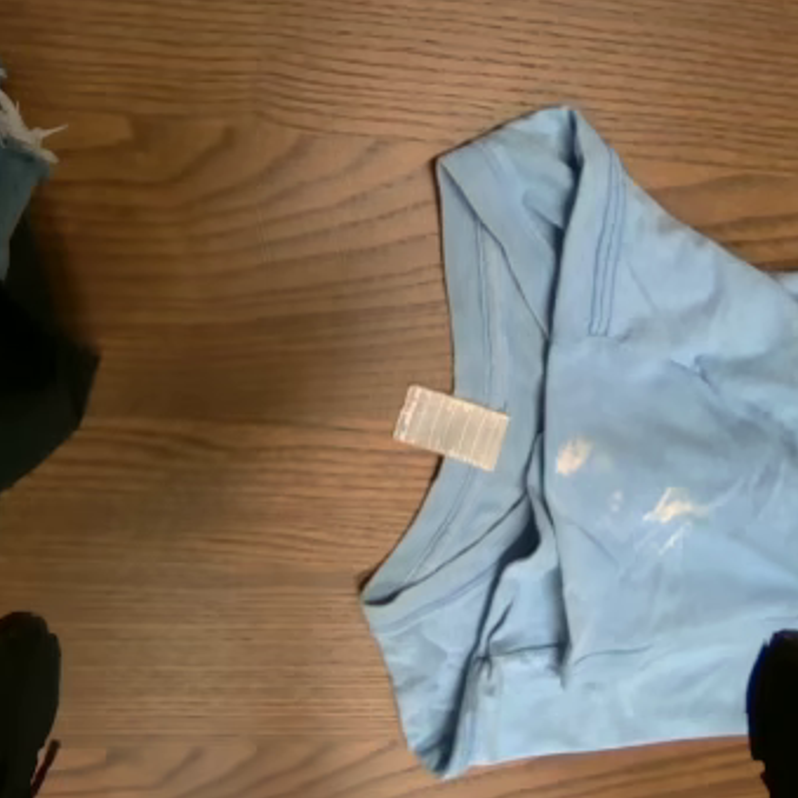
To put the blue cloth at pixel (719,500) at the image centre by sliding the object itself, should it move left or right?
left
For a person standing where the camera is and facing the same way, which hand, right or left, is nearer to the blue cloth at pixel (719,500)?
right
